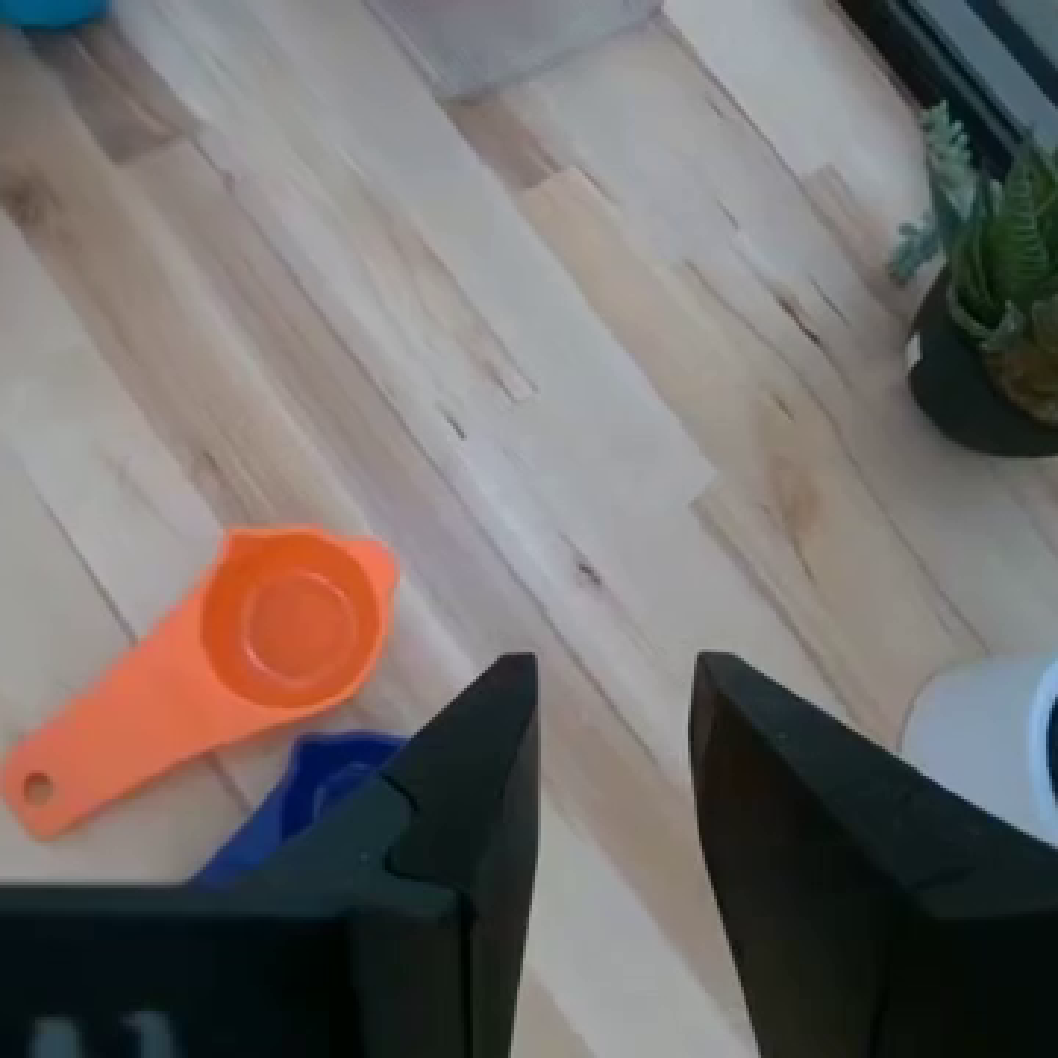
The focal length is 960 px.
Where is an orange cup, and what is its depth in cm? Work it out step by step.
Location: (260, 656)
Endpoints: (92, 812), (366, 538)
Span in pixels = √((366 − 92)² + (812 − 538)²) = 387 px
True span ≈ 11.8 cm
Distance from the camera = focal length × true span ÷ span in pixels = 960 × 11.8 ÷ 387 = 29.3 cm
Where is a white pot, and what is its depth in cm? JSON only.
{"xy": [983, 703], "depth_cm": 34.1}
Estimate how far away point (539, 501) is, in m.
0.367
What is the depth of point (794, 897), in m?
0.075
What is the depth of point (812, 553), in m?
0.390
